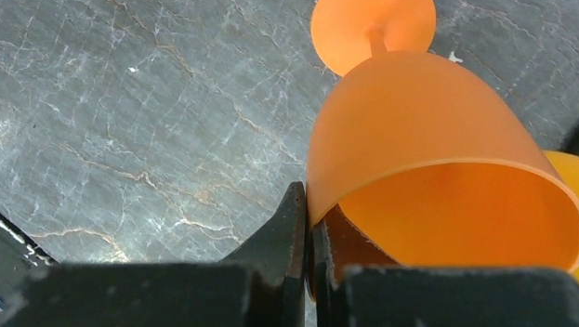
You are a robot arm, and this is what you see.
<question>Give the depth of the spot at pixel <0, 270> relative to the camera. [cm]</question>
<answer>~34.5 cm.</answer>
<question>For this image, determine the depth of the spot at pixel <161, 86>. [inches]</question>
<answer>~11.3 in.</answer>
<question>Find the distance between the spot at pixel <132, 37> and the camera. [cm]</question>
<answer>~27.5 cm.</answer>
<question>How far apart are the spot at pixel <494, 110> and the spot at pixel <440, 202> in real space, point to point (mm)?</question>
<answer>~55 mm.</answer>
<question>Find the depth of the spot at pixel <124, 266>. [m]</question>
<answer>~0.036 m.</answer>
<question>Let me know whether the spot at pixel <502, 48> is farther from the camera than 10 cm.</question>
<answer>Yes.</answer>
